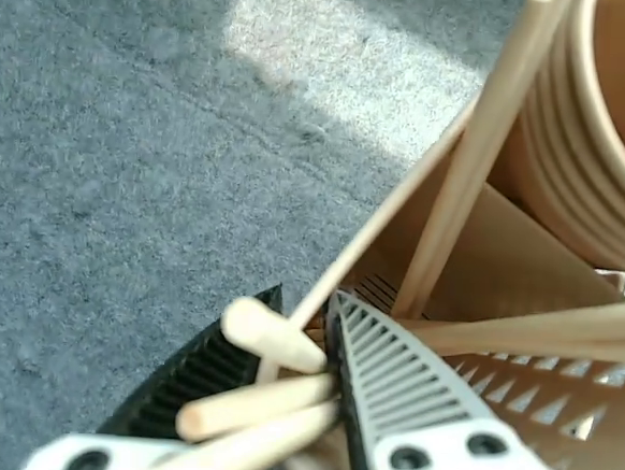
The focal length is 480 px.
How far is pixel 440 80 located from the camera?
0.29m

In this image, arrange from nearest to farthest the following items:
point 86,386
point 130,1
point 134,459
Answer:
point 134,459, point 86,386, point 130,1

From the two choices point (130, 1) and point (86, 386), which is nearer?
point (86, 386)

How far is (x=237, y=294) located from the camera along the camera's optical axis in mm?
272

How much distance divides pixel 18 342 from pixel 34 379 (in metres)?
0.02

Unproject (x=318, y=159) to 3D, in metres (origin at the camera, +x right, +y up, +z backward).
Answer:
(0.003, 0.044, -0.282)

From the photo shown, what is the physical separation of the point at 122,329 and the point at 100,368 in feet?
0.08

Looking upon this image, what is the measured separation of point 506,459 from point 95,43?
32.4 centimetres

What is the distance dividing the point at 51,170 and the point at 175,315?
0.12 meters

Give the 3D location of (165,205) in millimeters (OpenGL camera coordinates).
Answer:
(-85, 17, -284)

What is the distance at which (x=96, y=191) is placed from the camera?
11.36 inches

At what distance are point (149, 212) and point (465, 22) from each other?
220mm

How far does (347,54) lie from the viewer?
0.960 feet

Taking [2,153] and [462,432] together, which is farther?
[2,153]

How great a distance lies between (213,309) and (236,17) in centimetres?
17.9

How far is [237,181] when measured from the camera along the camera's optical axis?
0.929 feet

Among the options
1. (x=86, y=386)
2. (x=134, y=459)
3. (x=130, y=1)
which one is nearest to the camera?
(x=134, y=459)

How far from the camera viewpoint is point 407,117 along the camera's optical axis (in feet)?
0.93

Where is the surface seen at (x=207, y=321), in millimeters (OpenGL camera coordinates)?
(-58, -48, -271)

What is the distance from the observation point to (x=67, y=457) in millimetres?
73

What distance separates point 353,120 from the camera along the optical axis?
0.934 feet

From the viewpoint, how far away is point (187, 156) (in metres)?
0.29
